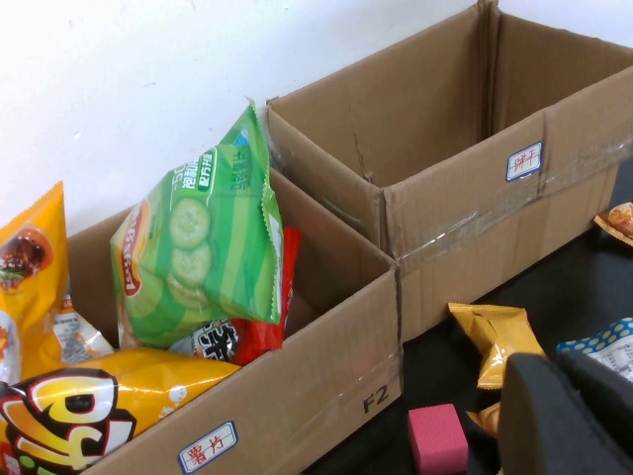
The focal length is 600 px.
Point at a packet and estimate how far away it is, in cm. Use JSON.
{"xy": [69, 416], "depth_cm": 33.4}
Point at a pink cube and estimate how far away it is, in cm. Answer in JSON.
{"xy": [436, 434], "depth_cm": 44.2}
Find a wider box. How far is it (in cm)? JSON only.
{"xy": [460, 136], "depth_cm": 70.0}
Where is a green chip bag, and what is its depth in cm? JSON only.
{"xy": [199, 247], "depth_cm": 33.8}
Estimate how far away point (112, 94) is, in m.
0.469
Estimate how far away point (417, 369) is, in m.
0.529
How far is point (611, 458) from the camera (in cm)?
7.6
